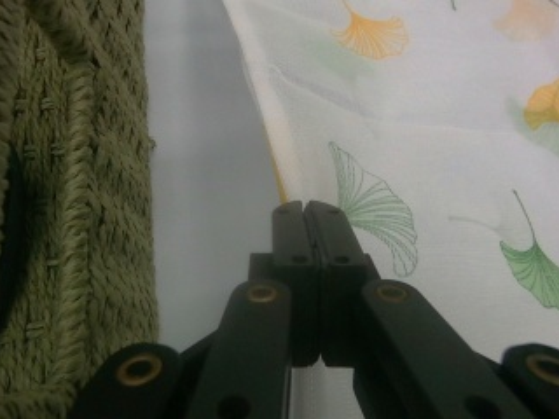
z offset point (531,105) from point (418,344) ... 16.7 cm
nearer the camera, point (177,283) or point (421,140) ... point (177,283)
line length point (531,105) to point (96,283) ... 24.8 cm
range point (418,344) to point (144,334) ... 10.2 cm
